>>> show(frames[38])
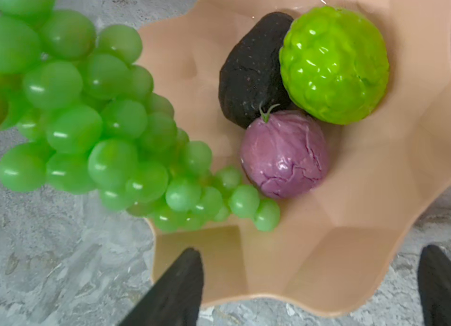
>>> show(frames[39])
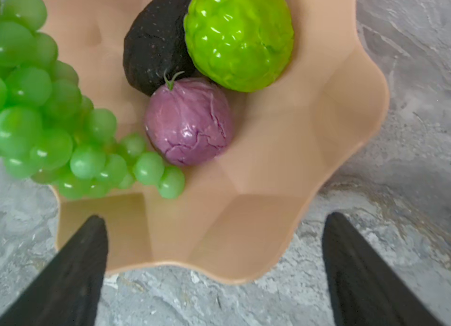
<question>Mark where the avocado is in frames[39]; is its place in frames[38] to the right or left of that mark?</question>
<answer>Right</answer>
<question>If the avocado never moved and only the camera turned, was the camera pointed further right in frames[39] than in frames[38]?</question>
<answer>Yes</answer>
